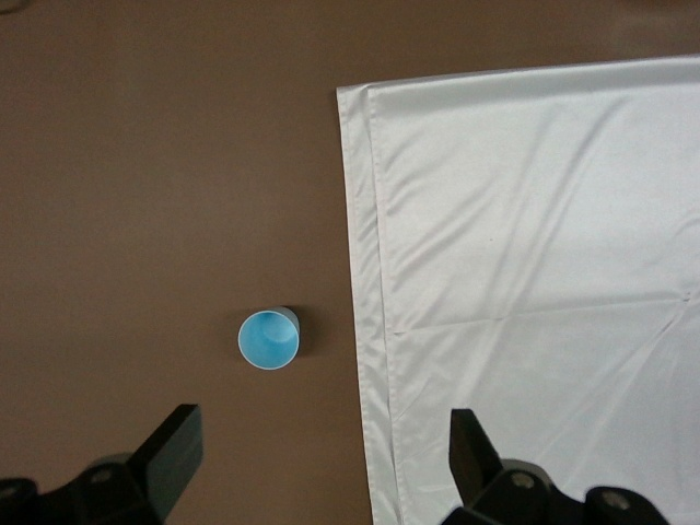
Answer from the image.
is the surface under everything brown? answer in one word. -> yes
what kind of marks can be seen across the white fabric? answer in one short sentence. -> it has creases and soft wrinkles running across it.
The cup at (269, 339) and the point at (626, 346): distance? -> 20.5 inches
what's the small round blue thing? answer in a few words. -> a cup
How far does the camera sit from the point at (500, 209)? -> 23.5 inches
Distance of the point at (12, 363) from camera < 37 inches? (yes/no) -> yes
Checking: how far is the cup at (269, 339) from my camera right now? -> 24.3 inches
